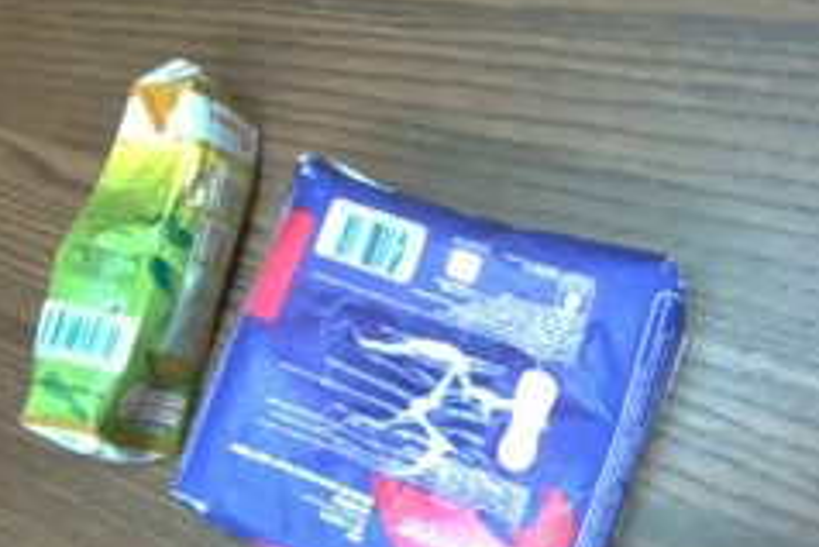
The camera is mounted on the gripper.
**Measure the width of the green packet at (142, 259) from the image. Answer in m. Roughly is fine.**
Roughly 0.06 meters.

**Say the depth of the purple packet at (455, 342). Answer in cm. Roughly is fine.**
Roughly 33 centimeters.

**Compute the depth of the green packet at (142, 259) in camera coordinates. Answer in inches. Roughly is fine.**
Roughly 15 inches.

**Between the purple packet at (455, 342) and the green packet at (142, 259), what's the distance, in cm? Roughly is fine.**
Roughly 11 centimeters.

